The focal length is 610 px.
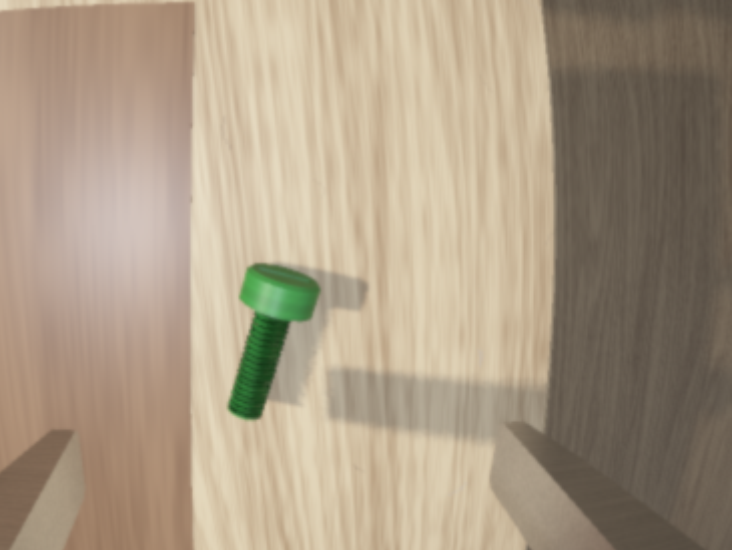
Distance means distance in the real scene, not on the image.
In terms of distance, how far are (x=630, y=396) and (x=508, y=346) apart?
1.045 m

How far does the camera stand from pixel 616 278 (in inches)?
39.78

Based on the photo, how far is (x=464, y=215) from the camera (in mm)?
163

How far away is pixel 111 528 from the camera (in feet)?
0.551

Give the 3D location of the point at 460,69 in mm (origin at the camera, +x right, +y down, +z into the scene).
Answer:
(26, -53, 153)

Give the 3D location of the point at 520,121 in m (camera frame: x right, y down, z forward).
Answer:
(0.043, -0.041, 0.159)

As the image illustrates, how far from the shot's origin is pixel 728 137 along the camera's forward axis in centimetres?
99.3

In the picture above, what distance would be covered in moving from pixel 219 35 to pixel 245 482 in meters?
0.126

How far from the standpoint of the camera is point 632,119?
943mm

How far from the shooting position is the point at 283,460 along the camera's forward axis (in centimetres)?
17.2

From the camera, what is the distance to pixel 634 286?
3.355 ft

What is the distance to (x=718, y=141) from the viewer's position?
99.0 centimetres
